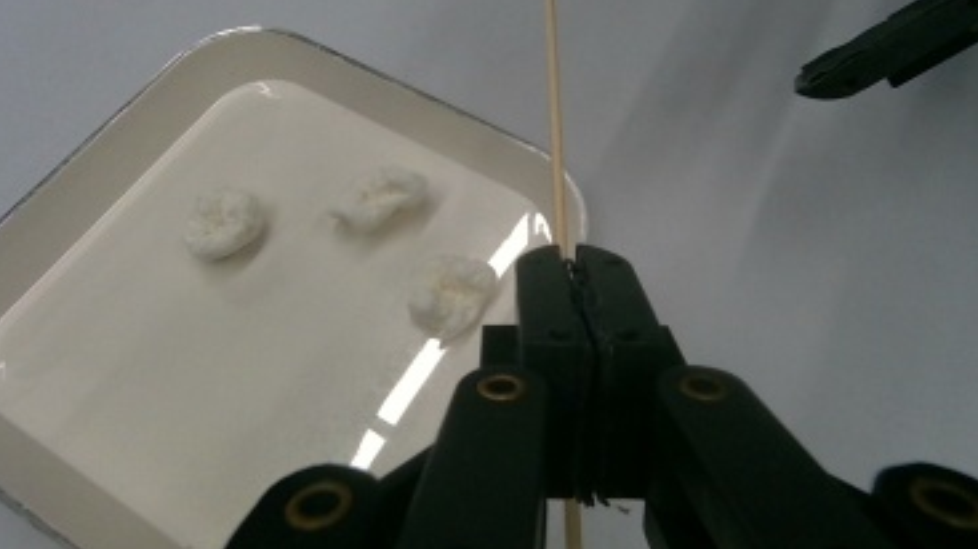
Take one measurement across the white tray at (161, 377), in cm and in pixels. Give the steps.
Physical size ~ 15.1 cm
Edges: (27, 509), (449, 109)
Apparent size = sqrt((449 - 27)**2 + (509 - 109)**2) = 581 px
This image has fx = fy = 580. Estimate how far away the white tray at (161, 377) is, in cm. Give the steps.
Distance from the camera = focal length * physical size / apparent size = 580 * 15.1 / 581 = 15.1 cm
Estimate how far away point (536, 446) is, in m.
0.062
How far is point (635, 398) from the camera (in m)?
0.078
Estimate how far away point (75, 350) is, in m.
0.166
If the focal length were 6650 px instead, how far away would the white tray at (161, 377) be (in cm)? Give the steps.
Distance from the camera = focal length * physical size / apparent size = 6650 * 15.1 / 581 = 172.8 cm
